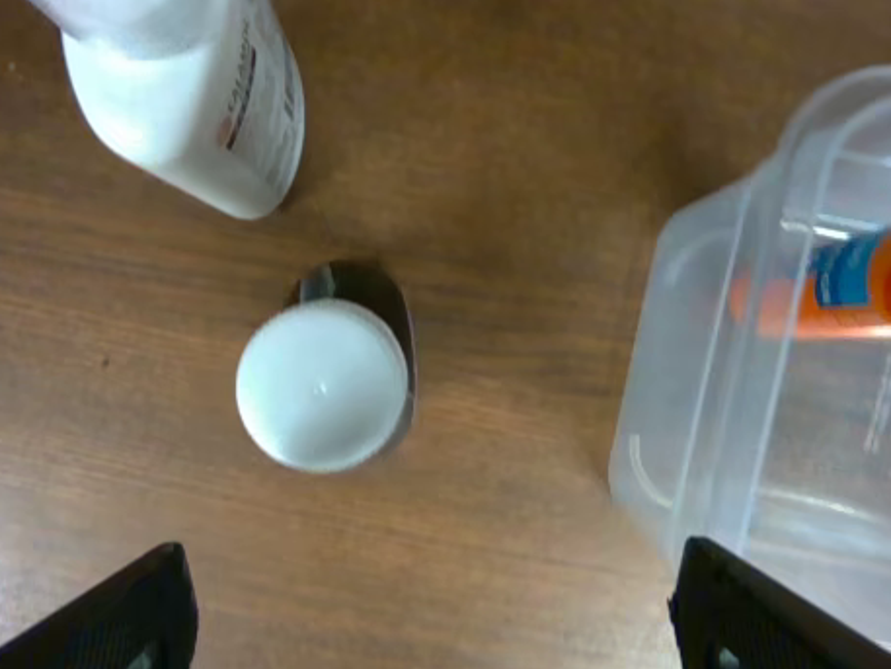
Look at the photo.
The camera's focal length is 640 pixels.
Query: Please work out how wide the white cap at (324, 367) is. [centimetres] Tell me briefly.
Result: Looks like 3.0 cm.
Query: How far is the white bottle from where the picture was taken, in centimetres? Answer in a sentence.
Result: The depth is 11.8 cm.
